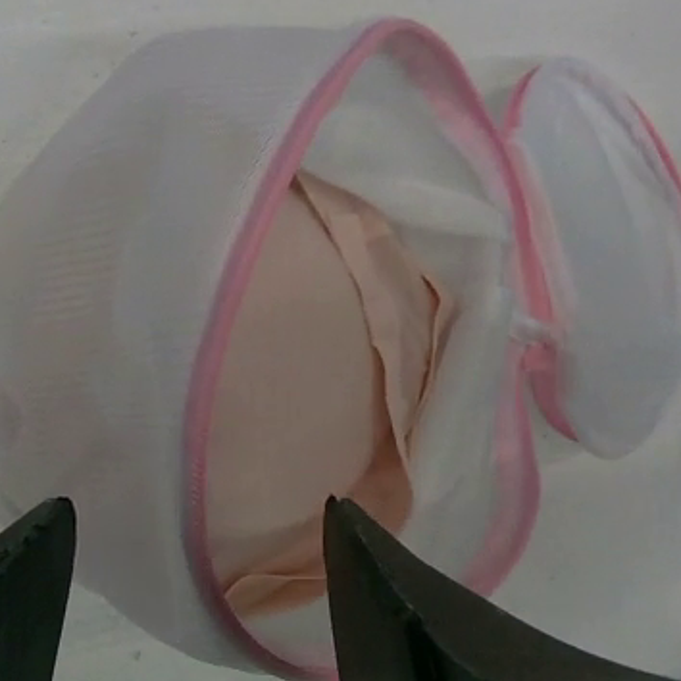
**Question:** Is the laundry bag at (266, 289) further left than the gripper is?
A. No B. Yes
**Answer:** A

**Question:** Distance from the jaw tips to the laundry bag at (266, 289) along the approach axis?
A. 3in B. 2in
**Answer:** A

